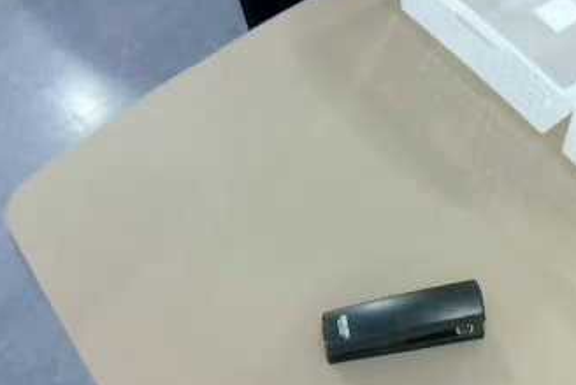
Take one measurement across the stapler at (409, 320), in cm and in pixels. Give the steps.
True span: about 11.2 cm
Endpoints: (324, 335), (483, 308)
Span in the image = sqrt((483 - 324)^2 + (335 - 308)^2) = 161 px
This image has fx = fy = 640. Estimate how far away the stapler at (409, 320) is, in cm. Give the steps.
Distance = focal length * true span / span in the image = 640 * 11.2 / 161 = 44.5 cm
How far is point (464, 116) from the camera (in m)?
0.549
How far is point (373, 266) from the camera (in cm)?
49.8
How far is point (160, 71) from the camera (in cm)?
175.3
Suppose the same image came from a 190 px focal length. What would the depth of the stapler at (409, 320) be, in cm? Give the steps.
Distance = focal length * true span / span in the image = 190 * 11.2 / 161 = 13.2 cm
